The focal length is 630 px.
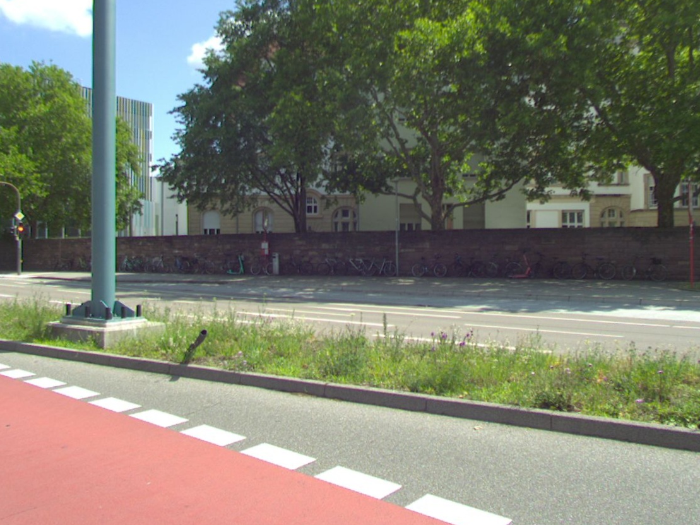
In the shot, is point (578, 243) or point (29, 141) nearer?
point (578, 243)

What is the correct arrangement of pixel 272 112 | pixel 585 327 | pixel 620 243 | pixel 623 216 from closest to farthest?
1. pixel 585 327
2. pixel 620 243
3. pixel 272 112
4. pixel 623 216

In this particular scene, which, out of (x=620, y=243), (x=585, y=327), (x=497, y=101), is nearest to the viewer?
(x=585, y=327)

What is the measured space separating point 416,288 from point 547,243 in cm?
728

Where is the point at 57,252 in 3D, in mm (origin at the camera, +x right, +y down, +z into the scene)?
(-20811, -713, 43637)

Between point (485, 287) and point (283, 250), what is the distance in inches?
506

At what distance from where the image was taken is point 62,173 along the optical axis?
4978cm

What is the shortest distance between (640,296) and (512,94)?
879 centimetres

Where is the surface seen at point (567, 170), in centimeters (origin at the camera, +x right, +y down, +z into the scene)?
(1067, -443, 3148)

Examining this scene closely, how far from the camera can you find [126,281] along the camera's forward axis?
107ft

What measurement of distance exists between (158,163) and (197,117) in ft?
12.9

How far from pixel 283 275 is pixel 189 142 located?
8267 mm

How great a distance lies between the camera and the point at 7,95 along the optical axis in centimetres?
4568

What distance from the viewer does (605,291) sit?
2121 cm

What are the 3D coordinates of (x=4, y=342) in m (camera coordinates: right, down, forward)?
(-4.80, 1.07, 8.53)

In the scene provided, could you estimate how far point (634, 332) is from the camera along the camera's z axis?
11.9 m

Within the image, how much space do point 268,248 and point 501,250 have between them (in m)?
12.3

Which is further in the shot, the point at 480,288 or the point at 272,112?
the point at 272,112

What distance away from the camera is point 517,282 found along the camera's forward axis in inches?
1059

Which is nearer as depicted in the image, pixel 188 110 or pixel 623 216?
pixel 188 110

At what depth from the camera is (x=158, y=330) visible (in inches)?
333

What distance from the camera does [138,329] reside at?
8.30 m

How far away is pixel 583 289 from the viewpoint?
73.6 ft
